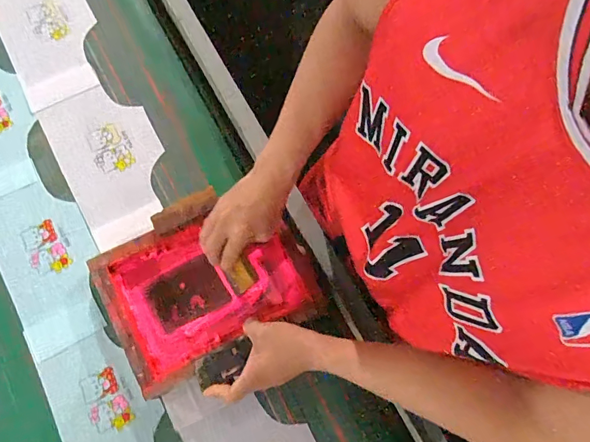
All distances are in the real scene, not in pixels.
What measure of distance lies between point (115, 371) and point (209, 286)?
170 mm

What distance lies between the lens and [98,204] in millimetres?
589

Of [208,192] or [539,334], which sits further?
[208,192]

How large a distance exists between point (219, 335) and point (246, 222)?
180mm

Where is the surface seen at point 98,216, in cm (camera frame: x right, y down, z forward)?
(-29.0, -0.6, 58.3)

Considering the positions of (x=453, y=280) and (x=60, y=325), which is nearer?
(x=453, y=280)

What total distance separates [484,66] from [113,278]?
0.49m

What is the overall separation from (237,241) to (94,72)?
1.330 feet

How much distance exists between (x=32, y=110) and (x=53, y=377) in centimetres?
40.0

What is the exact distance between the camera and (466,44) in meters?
0.25

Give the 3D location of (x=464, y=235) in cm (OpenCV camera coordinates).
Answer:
(12.1, 1.1, 30.1)

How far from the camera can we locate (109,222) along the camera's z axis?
22.85 inches

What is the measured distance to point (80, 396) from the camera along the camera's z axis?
0.53 meters

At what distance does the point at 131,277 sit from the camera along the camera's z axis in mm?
550

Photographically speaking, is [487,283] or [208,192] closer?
[487,283]

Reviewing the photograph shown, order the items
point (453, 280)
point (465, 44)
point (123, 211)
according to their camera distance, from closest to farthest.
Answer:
1. point (465, 44)
2. point (453, 280)
3. point (123, 211)

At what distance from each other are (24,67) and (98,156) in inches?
8.08

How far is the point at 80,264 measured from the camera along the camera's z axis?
56.5 centimetres

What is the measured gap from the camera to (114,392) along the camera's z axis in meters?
0.53

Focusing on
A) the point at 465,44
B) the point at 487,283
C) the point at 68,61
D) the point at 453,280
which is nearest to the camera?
the point at 465,44

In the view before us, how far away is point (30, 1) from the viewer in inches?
25.85

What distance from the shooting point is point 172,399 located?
1.744ft

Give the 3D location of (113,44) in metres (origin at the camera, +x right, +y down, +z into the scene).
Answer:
(-0.306, -0.297, 0.675)
